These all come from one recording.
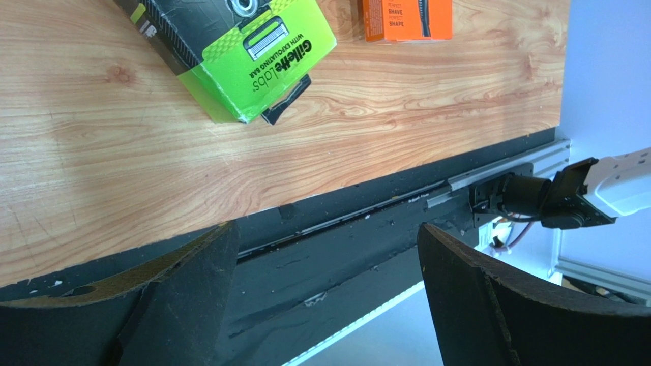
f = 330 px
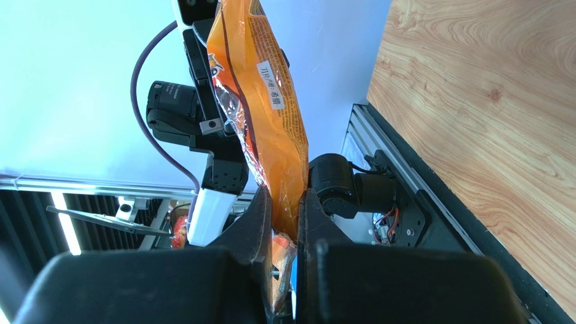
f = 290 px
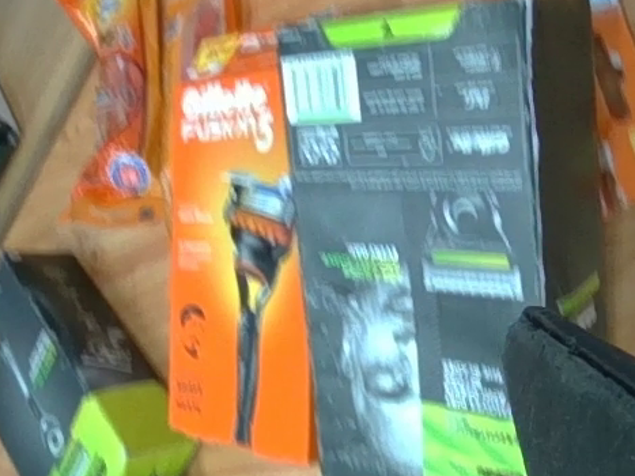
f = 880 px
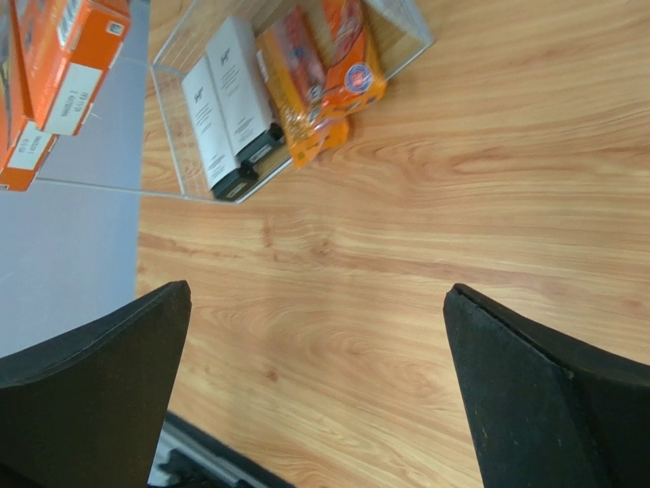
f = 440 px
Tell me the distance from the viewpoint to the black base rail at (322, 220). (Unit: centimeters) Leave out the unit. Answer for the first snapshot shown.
34.2
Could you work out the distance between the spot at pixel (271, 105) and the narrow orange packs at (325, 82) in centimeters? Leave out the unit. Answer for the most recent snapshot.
7.3
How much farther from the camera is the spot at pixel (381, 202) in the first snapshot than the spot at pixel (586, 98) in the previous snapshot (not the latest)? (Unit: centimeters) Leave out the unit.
8.9
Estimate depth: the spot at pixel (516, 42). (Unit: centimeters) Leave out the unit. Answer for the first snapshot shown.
51.3
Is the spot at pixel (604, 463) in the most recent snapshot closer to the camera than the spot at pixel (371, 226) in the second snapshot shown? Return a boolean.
True
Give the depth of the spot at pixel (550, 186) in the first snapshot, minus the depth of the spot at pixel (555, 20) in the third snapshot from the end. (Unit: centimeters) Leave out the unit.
23.7
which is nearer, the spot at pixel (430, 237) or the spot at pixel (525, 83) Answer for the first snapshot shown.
spot at pixel (430, 237)
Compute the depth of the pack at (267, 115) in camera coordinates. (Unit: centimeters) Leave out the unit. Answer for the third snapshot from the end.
12.3
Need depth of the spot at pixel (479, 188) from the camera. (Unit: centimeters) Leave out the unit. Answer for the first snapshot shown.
48.9
